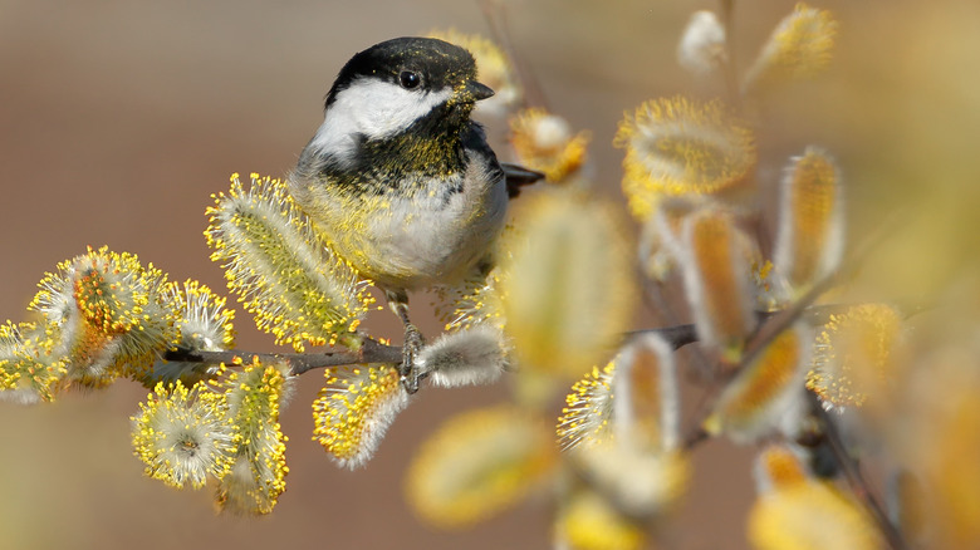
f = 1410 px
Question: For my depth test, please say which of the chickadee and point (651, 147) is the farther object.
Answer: The farther one is the chickadee.

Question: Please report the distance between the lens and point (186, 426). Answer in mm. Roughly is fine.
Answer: 227 mm from the camera.

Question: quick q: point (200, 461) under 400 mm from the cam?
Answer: Yep.

